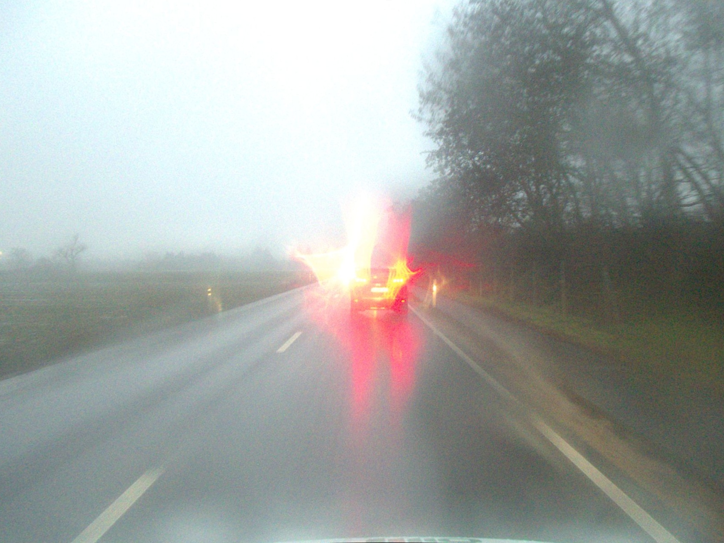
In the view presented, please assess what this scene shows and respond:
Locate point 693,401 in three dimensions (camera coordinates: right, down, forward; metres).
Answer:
(4.41, 1.64, 9.58)

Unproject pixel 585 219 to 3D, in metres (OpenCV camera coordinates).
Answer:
(9.00, -2.00, 29.16)

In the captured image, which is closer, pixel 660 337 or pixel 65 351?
pixel 65 351

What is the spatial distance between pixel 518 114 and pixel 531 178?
466 inches

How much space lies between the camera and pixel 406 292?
2122 cm

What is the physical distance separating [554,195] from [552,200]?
0.46 meters

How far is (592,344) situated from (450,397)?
9.00m

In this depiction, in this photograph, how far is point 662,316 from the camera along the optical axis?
64.2 ft

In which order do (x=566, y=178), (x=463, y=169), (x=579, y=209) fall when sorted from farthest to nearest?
(x=463, y=169) > (x=579, y=209) > (x=566, y=178)

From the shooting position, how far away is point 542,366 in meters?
11.1

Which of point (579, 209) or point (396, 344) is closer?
point (396, 344)

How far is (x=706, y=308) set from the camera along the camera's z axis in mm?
17041

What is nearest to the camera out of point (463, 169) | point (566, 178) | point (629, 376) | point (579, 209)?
point (629, 376)

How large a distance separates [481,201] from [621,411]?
85.8ft

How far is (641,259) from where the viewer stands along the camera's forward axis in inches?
965

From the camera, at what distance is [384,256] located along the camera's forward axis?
2126cm

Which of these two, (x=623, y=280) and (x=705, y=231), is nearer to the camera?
(x=705, y=231)

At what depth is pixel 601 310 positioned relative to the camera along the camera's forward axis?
23334 mm

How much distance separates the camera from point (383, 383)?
21.3m

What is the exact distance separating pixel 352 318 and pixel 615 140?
9.23 metres

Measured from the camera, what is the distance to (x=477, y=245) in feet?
175

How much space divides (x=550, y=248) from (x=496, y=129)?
11.9 meters

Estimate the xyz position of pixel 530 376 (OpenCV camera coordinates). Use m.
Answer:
(2.63, 1.57, 11.32)
